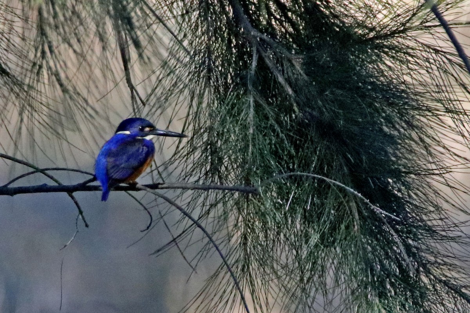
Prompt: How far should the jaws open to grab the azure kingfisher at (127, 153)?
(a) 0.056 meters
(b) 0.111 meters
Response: (a)

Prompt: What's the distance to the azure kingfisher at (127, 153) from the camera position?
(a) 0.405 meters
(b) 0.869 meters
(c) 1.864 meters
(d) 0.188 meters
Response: (b)

